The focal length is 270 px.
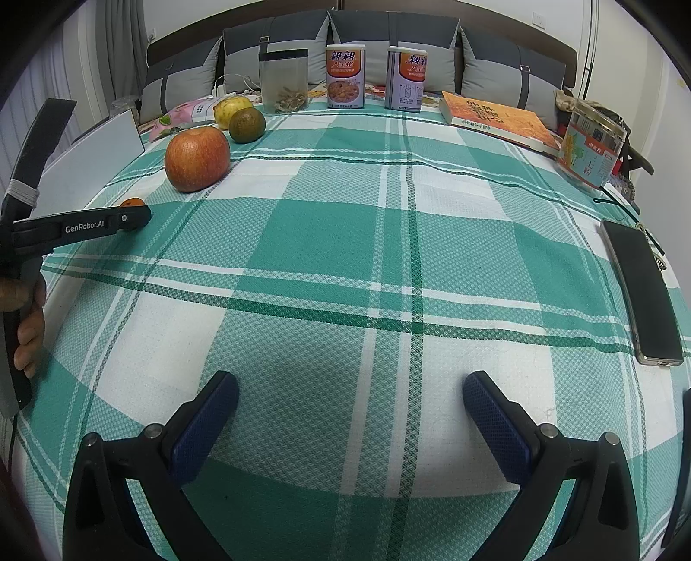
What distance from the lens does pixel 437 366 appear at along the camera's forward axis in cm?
11.6

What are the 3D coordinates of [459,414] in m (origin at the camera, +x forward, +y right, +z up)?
(0.101, 0.048, -0.052)

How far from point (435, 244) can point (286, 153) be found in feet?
0.624

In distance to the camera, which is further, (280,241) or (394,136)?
(394,136)

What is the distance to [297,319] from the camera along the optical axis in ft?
0.430

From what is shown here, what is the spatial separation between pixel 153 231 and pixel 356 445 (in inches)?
8.75

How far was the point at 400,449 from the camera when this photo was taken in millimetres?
94

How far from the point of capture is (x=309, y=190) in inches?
7.86

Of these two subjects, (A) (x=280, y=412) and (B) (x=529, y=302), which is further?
(B) (x=529, y=302)

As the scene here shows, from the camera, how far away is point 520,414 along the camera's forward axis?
0.228 feet

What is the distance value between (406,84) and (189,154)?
347mm

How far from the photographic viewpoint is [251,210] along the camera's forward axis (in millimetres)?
186

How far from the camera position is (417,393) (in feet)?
0.355

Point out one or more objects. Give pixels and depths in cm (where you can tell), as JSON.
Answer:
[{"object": "jar", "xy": [592, 147]}, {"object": "mandarin", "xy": [132, 202], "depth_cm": 17.6}, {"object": "dark phone", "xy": [644, 294]}, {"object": "apple", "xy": [197, 160], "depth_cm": 18.4}]

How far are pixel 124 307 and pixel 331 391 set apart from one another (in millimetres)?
151

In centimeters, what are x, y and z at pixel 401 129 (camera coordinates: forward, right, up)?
(30.1, 7.0, 22.5)

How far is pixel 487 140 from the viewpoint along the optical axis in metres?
0.302

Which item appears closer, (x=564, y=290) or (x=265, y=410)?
(x=265, y=410)
